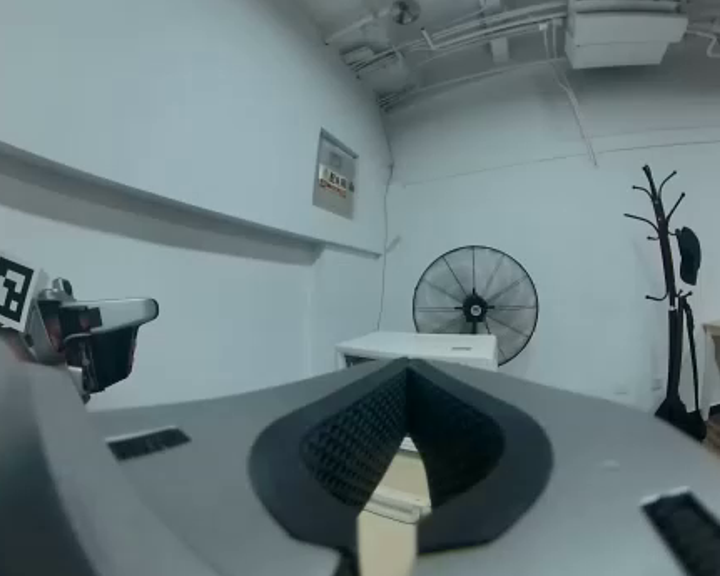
whether the spot at (x=174, y=241) is farther from the viewer than the spot at (x=301, y=157)
Answer yes or no.
No.
Tell me the distance from the camera to the spot at (x=298, y=212).
About 140 centimetres.
What's the range from the camera to the spot at (x=470, y=114)?
I'd say 171 centimetres.
Estimate the camera's range to the spot at (x=508, y=186).
Roughly 159 centimetres.
I'd like the distance from the camera to the spot at (x=525, y=27).
It's about 98 centimetres away.
What's the depth of the spot at (x=630, y=351) in this frame?
The depth is 113 centimetres.
Can you estimate how far the spot at (x=525, y=27) is from the spot at (x=298, y=212)?
Looks like 219 centimetres.
